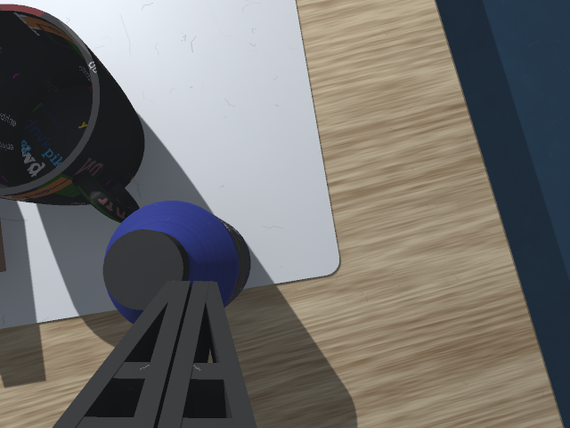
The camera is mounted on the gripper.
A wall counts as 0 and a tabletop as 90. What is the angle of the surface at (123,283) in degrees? 90 deg
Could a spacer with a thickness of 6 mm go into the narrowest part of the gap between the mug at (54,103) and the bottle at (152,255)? yes
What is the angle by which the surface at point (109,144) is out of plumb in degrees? 1 deg
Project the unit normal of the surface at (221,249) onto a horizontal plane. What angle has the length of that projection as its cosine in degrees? 33 deg
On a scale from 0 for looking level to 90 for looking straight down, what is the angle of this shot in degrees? 85 deg
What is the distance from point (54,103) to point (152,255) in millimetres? 201 mm
